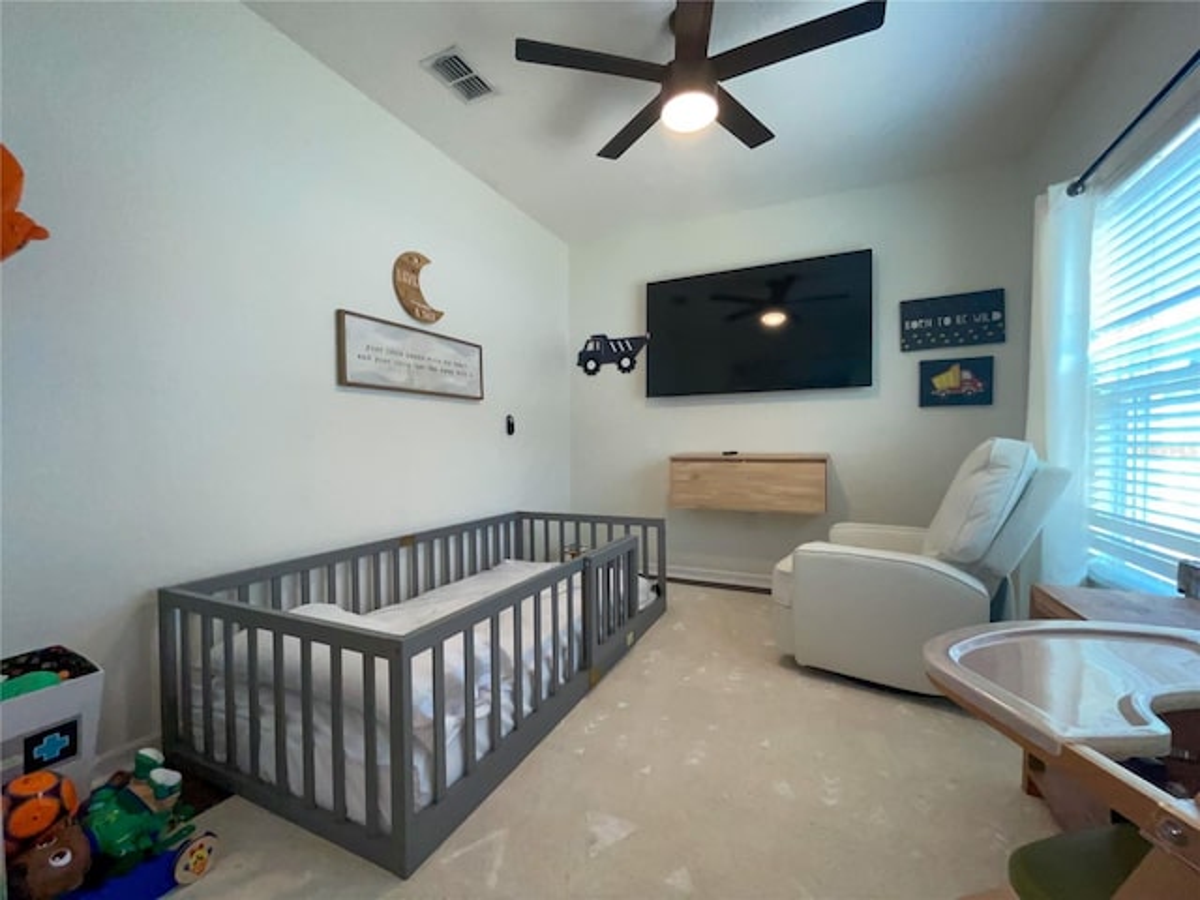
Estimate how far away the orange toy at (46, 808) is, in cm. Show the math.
Edge pixels: (19, 775), (19, 852)
Real span ~ 16.1 cm
Span in pixels = 852 - 775 = 77 px
Focal length ~ 470 px
Depth = focal length * real span / span in pixels = 470 * 16.1 / 77 = 98.3 cm
